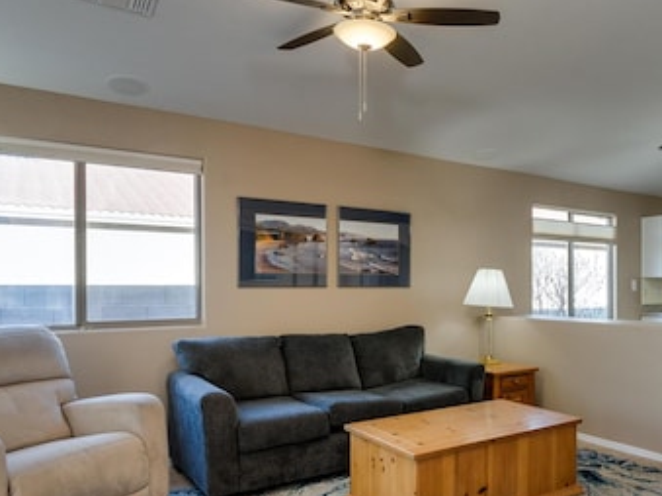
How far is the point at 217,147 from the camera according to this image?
4485 mm

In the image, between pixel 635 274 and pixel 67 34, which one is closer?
pixel 67 34

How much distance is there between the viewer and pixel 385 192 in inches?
201

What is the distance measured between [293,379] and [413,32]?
8.46 feet

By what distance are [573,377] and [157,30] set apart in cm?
389

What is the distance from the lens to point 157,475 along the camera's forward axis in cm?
315

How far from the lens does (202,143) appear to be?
444 cm

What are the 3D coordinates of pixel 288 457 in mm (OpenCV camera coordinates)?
(-247, 1337, 3509)

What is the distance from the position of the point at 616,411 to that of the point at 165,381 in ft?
11.2

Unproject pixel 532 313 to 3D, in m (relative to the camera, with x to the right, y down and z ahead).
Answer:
(2.29, 0.74, 5.83)

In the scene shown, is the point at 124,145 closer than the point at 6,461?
No

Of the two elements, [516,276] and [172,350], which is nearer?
[172,350]

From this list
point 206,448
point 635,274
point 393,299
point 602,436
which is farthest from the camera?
point 635,274

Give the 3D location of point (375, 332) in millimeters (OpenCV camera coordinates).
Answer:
(417, 747, 4742)

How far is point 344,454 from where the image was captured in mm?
3680

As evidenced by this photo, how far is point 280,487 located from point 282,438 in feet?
1.23

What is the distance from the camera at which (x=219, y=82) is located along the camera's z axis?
399 cm

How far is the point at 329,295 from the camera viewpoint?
4799mm

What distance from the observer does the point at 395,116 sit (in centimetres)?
450

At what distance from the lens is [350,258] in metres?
4.89

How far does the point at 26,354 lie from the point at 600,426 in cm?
397

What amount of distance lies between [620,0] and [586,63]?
0.71 metres

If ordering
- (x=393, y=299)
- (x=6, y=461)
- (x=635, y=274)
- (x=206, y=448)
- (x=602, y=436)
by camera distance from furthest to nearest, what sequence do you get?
1. (x=635, y=274)
2. (x=393, y=299)
3. (x=602, y=436)
4. (x=206, y=448)
5. (x=6, y=461)
